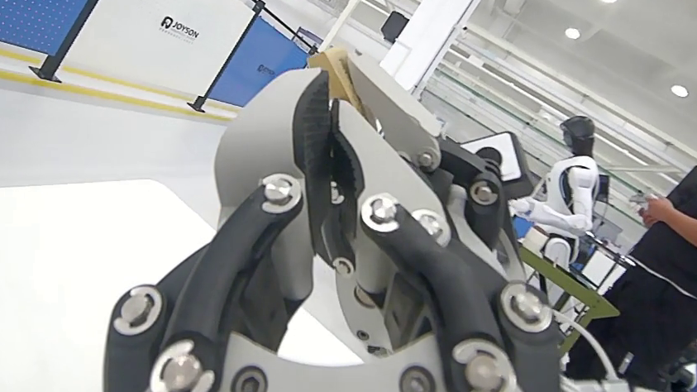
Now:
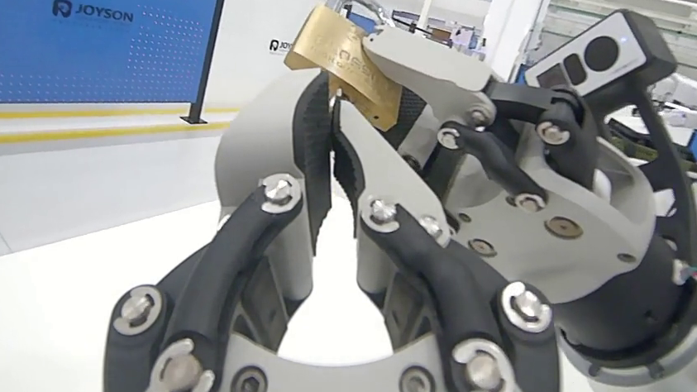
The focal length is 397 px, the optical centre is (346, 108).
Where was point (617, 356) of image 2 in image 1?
out of view
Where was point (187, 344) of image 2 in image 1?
on the gripper
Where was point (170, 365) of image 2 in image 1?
on the gripper
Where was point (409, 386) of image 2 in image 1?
on the gripper
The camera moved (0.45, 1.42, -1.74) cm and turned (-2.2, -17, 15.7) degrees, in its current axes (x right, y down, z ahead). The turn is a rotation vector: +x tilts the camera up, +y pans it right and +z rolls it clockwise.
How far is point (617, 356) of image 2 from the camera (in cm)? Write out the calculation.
Match in image 1: out of view, so can't triangulate
Depth by eye: about 17.0 cm
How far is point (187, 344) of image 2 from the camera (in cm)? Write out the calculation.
Match in image 1: it moves with the camera, so can't triangulate
Depth by eye: about 6.5 cm
